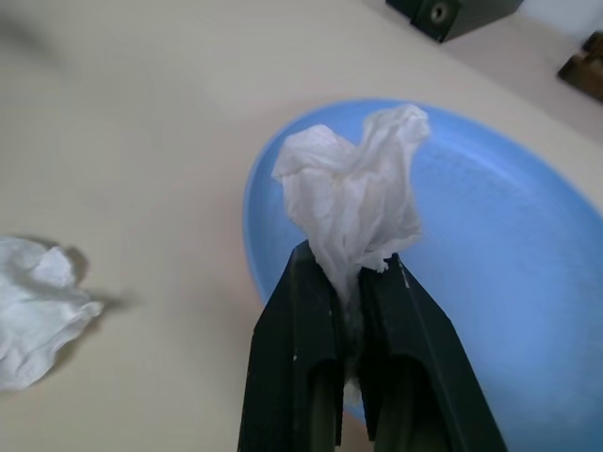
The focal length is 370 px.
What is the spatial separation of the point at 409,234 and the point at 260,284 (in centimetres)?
8.1

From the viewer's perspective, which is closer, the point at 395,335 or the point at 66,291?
the point at 395,335

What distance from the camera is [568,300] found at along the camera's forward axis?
190mm

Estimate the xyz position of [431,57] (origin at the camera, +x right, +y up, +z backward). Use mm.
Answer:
(122, 152, -342)

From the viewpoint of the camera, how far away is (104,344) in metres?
0.144

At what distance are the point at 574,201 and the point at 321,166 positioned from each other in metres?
0.205

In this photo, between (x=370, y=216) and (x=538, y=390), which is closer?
(x=370, y=216)

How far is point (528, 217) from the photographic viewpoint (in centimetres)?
22.0

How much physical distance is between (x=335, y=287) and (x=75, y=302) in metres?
0.117

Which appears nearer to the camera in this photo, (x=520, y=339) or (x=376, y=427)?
(x=376, y=427)

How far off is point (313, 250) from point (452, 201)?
172 millimetres

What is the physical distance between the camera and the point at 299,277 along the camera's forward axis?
70 millimetres

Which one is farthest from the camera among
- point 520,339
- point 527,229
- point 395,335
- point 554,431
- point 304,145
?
point 527,229

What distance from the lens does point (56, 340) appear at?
0.438 feet

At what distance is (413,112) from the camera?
8.1 centimetres

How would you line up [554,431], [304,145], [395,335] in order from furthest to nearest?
[554,431]
[304,145]
[395,335]

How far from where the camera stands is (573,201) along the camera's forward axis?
8.44 inches

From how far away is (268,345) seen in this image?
0.203 ft

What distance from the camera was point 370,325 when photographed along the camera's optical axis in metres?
0.066

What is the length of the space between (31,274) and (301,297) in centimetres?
12.7

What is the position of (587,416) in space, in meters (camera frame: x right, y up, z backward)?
(0.113, -0.076, -0.145)

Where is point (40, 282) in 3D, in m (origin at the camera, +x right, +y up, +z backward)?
(-0.098, -0.023, -0.140)

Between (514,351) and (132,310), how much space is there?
171 millimetres
